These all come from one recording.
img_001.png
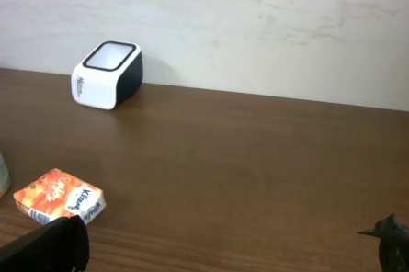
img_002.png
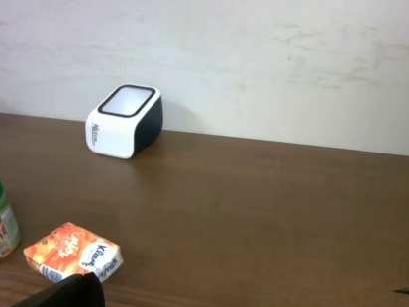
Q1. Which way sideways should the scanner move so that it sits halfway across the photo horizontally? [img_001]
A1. right

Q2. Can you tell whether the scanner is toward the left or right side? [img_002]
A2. left

